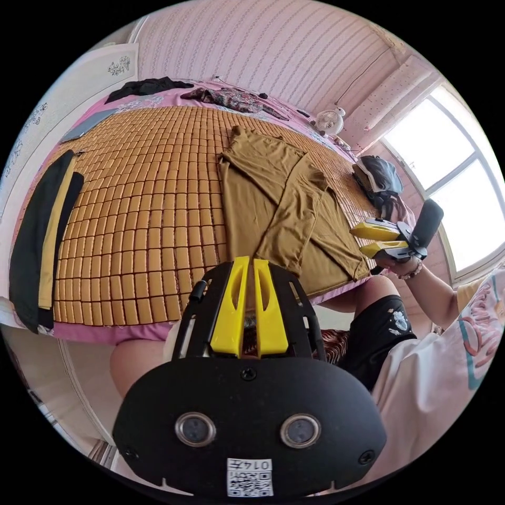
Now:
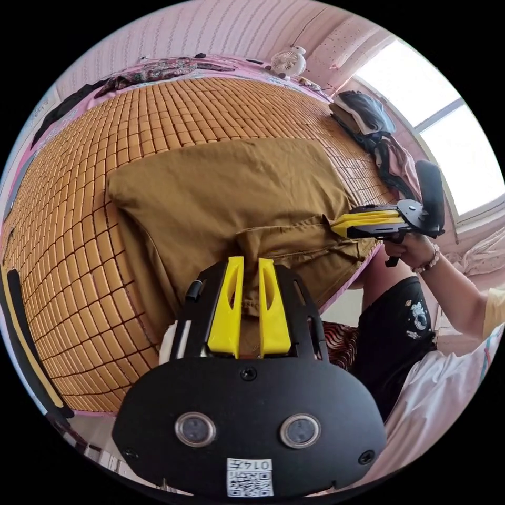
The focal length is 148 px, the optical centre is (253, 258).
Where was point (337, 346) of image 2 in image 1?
[331, 340]
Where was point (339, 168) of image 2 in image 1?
[348, 213]
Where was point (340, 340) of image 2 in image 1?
[334, 338]
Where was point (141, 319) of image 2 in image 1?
[218, 246]
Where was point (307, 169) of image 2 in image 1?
[326, 208]
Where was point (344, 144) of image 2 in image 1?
[356, 198]
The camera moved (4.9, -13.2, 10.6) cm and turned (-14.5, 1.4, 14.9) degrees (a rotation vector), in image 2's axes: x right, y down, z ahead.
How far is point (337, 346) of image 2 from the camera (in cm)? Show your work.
Match in image 1: (331, 340)
Lens distortion: too large to triangulate
Depth ≈ 27.4 cm
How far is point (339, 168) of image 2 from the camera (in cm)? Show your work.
Match in image 1: (348, 213)
Lens distortion: too large to triangulate
Depth ≈ 31.8 cm
